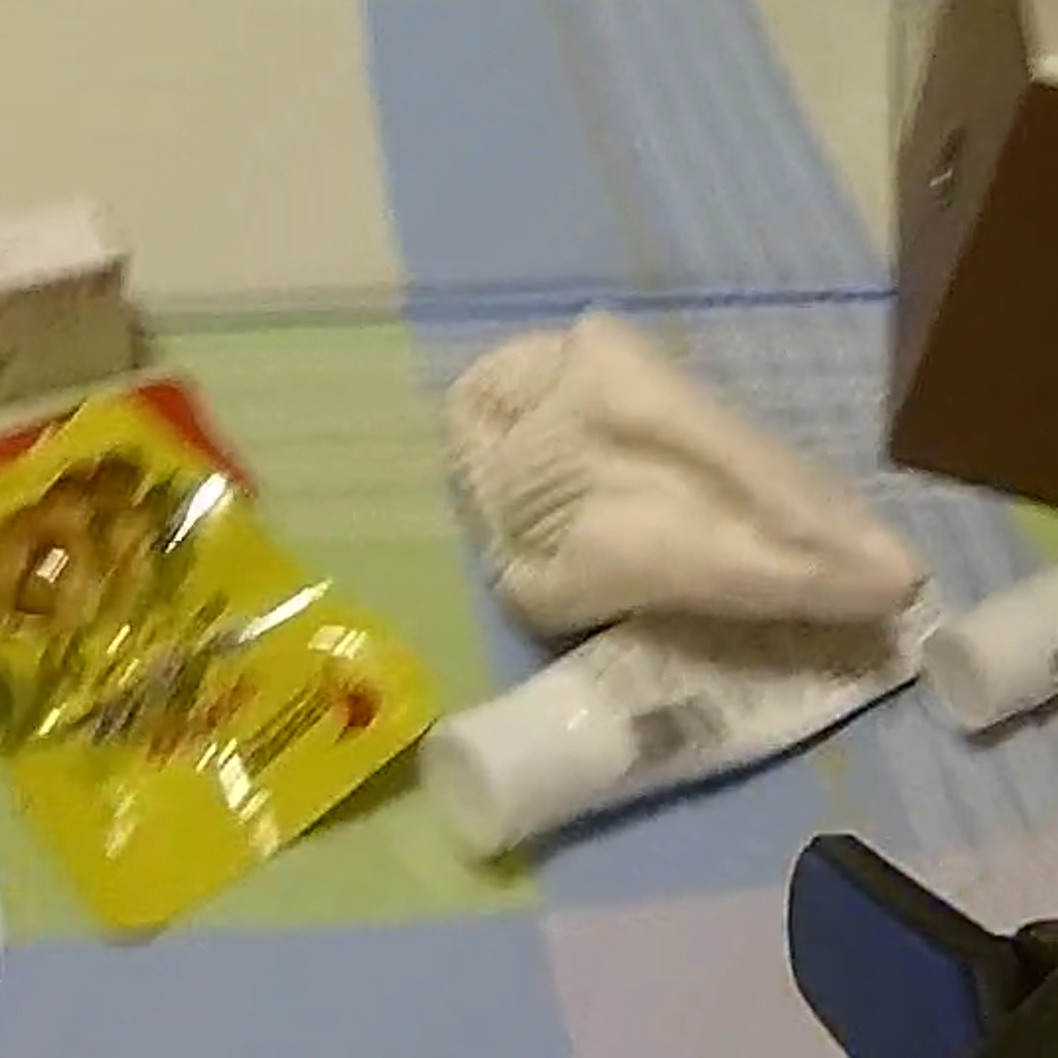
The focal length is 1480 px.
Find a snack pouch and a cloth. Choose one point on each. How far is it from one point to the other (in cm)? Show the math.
Snack pouch: at (198, 699), depth: about 29.0 cm
Cloth: at (614, 494), depth: about 29.5 cm
Offset across the image: about 9.3 cm
Depth offset = 29.5 - 29.0 = 0.5 cm
Distance = sqrt(offset across the image^2 + depth offset^2) = sqrt(9.3^2 + 0.5^2) = 9.3 cm
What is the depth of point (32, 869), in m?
0.280
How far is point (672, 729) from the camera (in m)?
0.290
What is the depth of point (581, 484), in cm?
30.0
